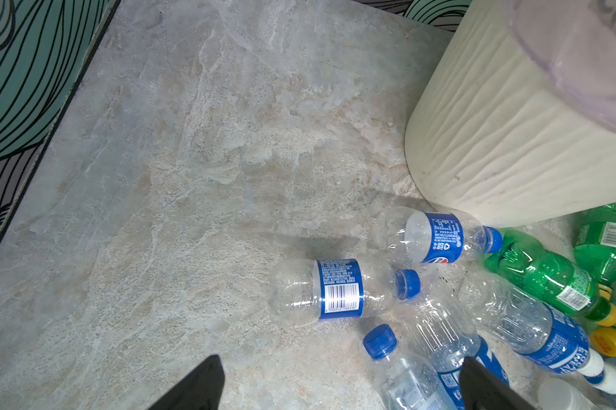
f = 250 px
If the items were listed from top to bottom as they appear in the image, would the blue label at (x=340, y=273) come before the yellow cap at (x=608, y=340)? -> Yes
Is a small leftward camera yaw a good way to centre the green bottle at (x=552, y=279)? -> No
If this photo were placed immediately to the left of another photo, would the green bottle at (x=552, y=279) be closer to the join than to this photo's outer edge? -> Yes
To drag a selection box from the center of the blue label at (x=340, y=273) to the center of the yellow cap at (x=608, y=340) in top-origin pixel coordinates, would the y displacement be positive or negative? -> Positive
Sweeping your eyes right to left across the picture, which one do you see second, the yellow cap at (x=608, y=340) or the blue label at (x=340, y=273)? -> The blue label
